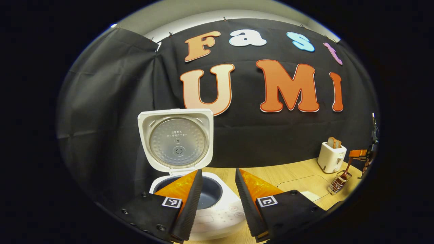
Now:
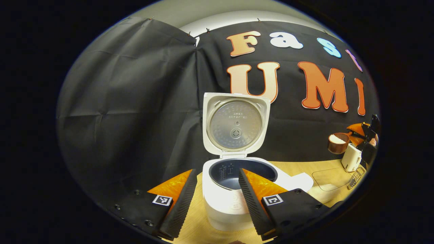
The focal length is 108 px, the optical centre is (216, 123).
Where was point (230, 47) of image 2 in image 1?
[186, 51]
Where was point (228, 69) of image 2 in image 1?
[181, 77]
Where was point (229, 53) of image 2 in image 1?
[183, 58]
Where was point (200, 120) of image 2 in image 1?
hidden
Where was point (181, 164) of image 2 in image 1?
[147, 177]
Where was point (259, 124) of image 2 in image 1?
[203, 140]
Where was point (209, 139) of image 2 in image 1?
[153, 158]
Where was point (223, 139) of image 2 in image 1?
[168, 158]
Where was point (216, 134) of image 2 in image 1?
[159, 153]
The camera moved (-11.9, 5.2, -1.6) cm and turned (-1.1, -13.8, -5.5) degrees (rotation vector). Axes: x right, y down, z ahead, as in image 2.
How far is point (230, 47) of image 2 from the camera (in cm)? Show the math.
Match in image 1: (186, 51)
Lens distortion: too large to triangulate
Depth ≈ 62.5 cm
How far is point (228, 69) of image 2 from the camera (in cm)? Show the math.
Match in image 1: (181, 77)
Lens distortion: too large to triangulate
Depth ≈ 64.2 cm
